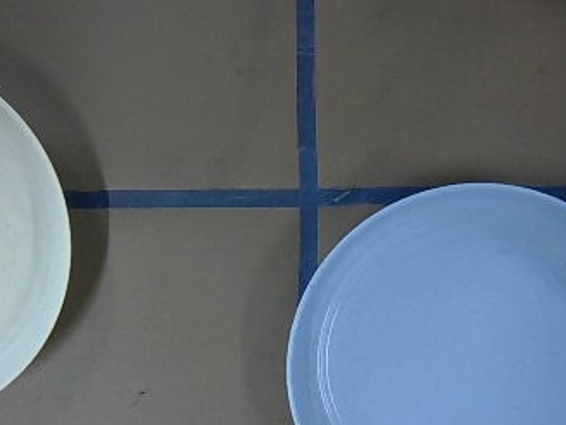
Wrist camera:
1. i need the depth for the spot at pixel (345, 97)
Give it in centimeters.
In camera coordinates, the spot at pixel (345, 97) has a depth of 44.1 cm.
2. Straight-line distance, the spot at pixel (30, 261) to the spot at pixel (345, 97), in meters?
Between the spot at pixel (30, 261) and the spot at pixel (345, 97), the distance is 0.197 m.
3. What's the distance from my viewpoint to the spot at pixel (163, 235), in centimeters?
The spot at pixel (163, 235) is at a depth of 44.7 cm.
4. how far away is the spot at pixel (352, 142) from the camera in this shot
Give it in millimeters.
The spot at pixel (352, 142) lies at roughly 442 mm from the camera.
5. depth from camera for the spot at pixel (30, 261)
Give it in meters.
From the viewpoint of this photo, the spot at pixel (30, 261) is 0.443 m away.
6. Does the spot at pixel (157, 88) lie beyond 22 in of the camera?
No.
